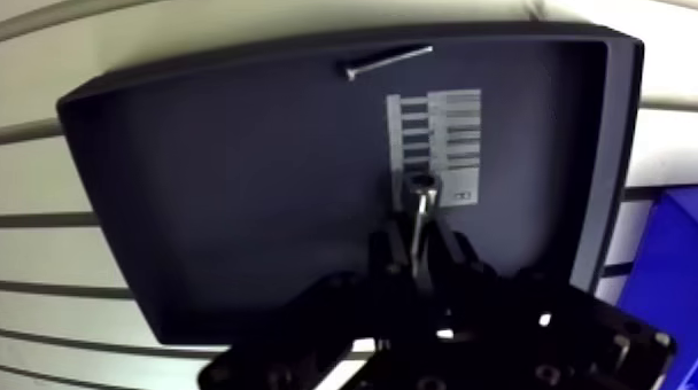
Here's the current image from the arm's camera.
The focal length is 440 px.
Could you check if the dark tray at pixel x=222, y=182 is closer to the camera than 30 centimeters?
yep

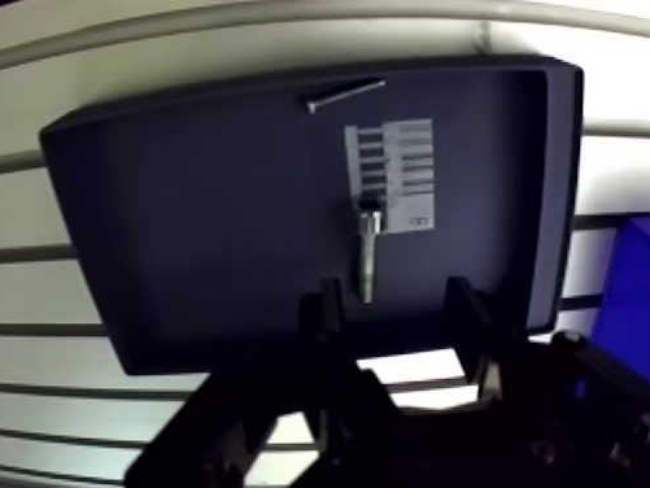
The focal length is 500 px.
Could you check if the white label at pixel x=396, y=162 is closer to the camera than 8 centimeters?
nope

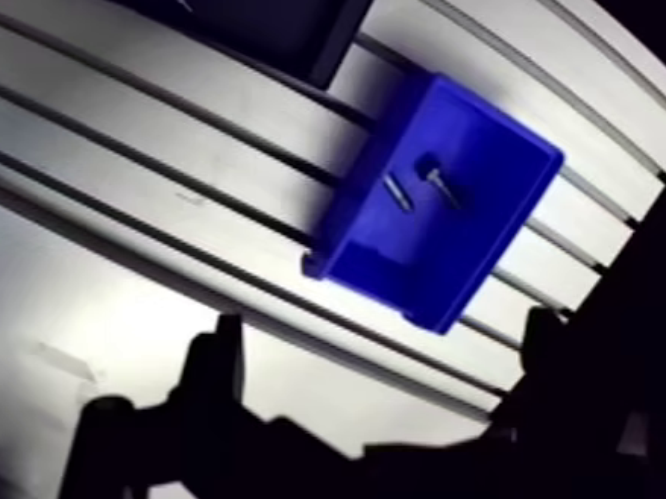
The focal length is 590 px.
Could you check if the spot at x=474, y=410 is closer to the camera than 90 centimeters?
yep

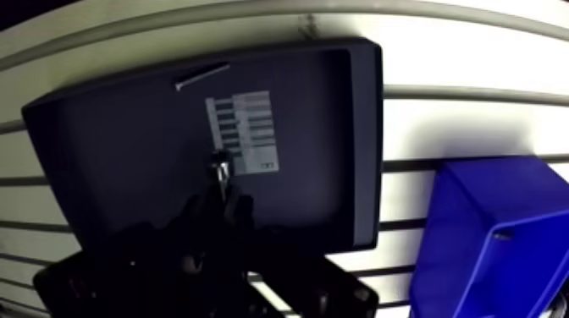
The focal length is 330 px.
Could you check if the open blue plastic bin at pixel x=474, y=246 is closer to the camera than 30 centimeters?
yep

